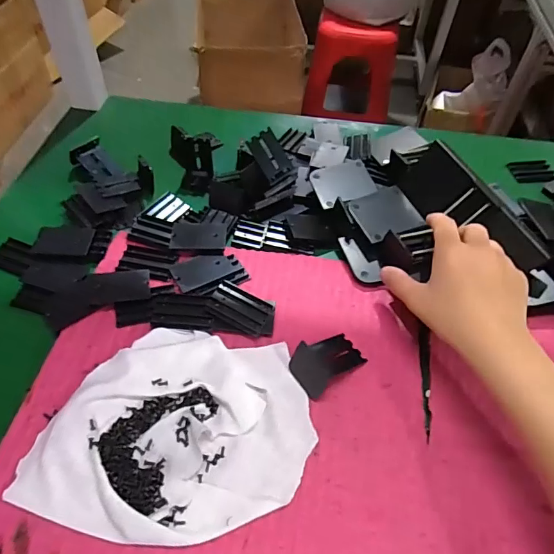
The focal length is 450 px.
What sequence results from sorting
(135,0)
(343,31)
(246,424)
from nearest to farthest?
1. (246,424)
2. (343,31)
3. (135,0)

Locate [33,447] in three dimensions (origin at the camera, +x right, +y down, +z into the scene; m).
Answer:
(-0.180, 0.126, 0.331)

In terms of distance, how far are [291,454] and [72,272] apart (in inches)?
10.38

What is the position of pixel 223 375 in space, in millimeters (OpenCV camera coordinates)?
(-43, 79, 360)

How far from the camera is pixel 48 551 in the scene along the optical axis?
294 millimetres

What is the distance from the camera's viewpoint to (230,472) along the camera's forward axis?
1.076 feet

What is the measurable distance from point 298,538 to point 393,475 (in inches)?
3.25

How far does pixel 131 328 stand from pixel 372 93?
1526 mm

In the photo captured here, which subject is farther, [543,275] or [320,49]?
[320,49]

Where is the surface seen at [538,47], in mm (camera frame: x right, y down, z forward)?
(607, -531, 1032)

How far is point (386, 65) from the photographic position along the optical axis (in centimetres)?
158.9

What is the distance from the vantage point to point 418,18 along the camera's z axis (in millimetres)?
2211

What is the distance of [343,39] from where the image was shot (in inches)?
61.05

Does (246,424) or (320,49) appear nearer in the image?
(246,424)

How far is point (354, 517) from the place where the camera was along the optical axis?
0.314 metres

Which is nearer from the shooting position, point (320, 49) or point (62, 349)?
point (62, 349)

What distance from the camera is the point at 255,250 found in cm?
46.0

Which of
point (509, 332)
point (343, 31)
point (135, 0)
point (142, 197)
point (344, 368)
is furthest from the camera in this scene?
point (135, 0)

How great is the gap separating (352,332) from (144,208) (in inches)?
10.50

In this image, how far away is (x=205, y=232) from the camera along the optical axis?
45.4 cm

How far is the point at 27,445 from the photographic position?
33.5 centimetres

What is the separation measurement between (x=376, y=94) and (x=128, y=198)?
1397 millimetres

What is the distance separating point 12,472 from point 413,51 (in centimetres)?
251.7
